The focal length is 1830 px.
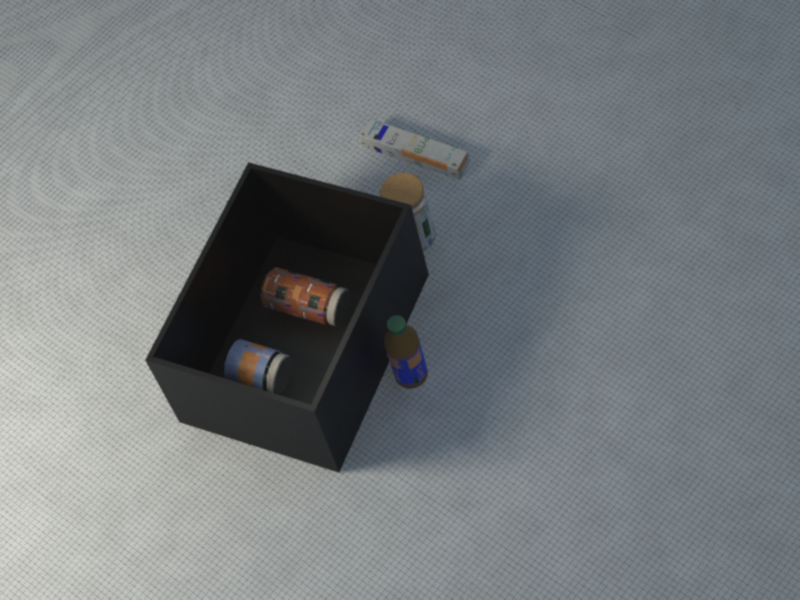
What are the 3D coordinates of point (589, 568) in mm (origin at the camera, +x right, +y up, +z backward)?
(296, -420, -2860)

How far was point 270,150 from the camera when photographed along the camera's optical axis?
3371mm

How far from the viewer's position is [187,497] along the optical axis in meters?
3.029

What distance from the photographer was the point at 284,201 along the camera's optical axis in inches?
123.56

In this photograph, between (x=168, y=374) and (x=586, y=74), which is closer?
(x=168, y=374)

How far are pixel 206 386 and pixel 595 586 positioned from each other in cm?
68.8

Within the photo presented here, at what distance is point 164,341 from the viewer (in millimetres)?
2945

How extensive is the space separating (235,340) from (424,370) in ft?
1.144

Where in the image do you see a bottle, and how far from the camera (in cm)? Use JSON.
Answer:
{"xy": [405, 353], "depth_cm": 297.0}

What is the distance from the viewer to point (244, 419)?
2.971m

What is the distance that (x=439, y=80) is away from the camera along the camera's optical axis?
133.70 inches

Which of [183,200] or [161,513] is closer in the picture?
[161,513]

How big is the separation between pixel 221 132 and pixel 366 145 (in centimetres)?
28.4

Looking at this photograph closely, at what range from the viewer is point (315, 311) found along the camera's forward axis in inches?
122.37

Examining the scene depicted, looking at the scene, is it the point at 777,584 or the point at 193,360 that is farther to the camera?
the point at 193,360

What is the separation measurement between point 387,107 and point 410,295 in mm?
440

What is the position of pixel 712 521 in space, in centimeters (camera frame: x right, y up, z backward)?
(49.0, -34.7, -287.0)

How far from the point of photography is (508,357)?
307.4cm
